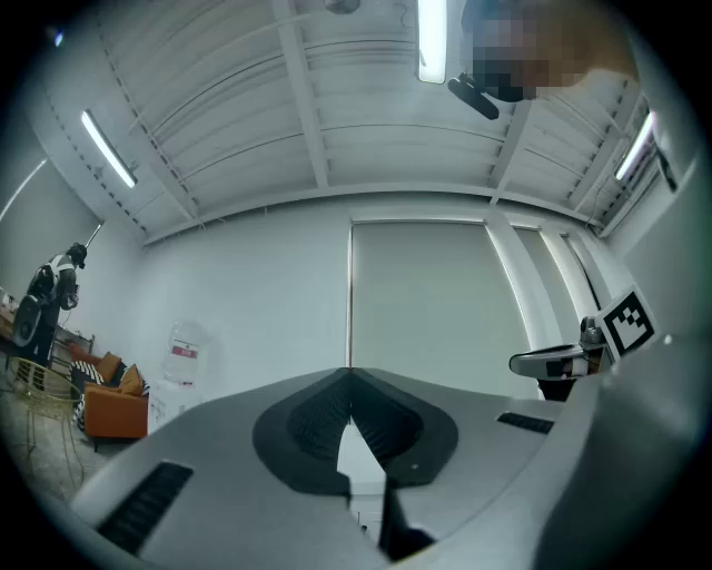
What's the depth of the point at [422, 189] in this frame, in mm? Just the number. 1503
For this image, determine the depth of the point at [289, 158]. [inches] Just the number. 54.5
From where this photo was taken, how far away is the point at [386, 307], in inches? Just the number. 49.6
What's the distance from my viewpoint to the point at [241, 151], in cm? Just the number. 123.3
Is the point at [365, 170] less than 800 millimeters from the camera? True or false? False.
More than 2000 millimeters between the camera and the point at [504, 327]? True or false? False.
